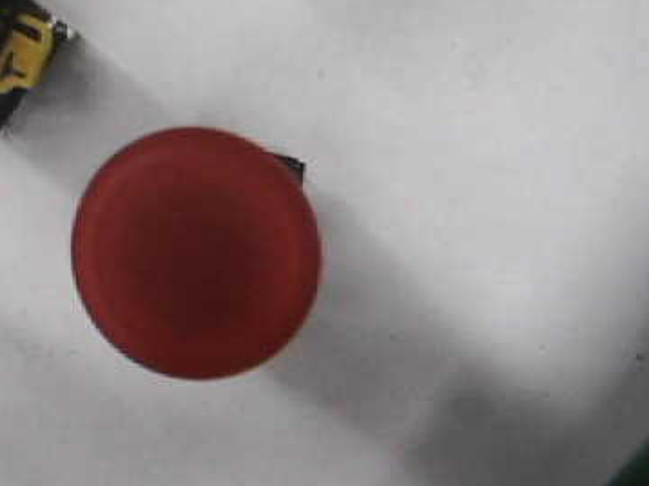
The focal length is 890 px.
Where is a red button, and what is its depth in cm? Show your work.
Pixel: (198, 238)
Endpoints: (196, 129), (196, 378)
Size in the image = 378 - 129 = 249 px
True size: about 3.8 cm
Distance = focal length * true size / size in the image = 890 * 3.8 / 249 = 13.6 cm
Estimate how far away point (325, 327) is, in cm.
21.3
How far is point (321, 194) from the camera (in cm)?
20.7
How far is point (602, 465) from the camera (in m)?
0.219
